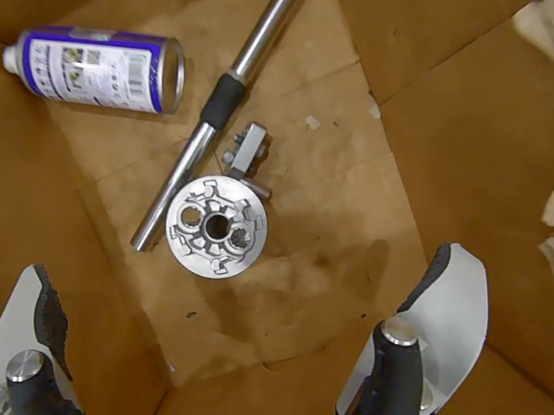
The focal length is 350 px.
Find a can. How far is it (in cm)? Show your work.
Location: (120, 69)
Edges: (89, 103), (98, 29)
Size in pixels = √((98 − 89)² + (103 − 29)²) = 75 px
True size ≈ 4.4 cm
Depth = focal length × true size ÷ size in pixels = 350 × 4.4 ÷ 75 = 20.5 cm
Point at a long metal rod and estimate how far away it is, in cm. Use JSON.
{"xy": [248, 64], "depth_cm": 22.4}
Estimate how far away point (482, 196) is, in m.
0.140
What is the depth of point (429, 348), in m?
0.079
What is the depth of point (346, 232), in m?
0.242
